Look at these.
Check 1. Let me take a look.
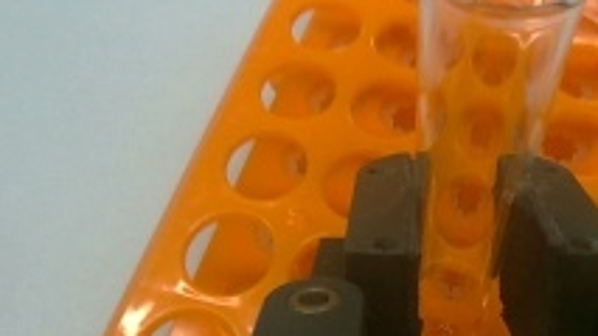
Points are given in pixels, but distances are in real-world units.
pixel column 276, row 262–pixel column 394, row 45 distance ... 66mm
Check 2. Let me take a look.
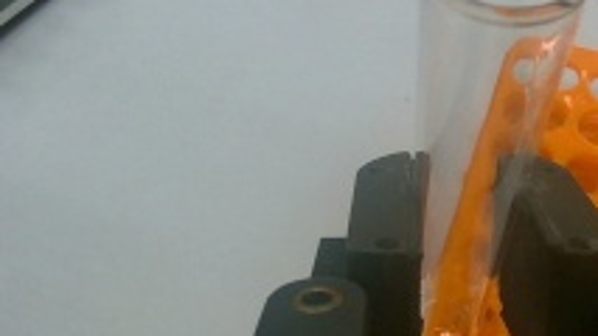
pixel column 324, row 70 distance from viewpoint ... 315mm
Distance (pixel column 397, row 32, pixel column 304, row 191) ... 114mm
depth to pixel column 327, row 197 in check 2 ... 262mm
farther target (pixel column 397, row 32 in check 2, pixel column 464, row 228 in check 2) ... pixel column 397, row 32 in check 2
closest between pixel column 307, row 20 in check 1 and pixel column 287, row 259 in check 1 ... pixel column 287, row 259 in check 1
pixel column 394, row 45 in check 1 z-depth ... 157mm
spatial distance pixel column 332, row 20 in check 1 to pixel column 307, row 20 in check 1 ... 7mm
